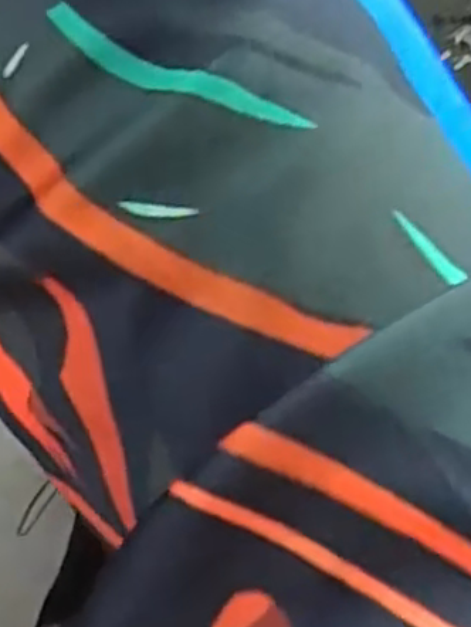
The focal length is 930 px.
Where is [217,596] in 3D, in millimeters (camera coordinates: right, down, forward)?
(-2, 30, 100)

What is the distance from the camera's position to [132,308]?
0.364 ft

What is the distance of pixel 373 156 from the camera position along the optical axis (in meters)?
0.114

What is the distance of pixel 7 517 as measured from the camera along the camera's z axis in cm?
57.4

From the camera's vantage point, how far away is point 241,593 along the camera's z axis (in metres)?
0.099

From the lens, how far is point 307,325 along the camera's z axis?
0.104 m

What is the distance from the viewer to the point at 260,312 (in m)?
0.105

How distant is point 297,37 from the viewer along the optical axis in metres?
0.115

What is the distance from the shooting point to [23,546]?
0.551m

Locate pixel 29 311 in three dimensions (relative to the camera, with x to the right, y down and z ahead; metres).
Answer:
(-0.027, 0.000, 0.121)

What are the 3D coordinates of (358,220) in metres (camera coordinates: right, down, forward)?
(0.014, -0.011, 0.108)

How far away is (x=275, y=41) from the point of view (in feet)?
0.377
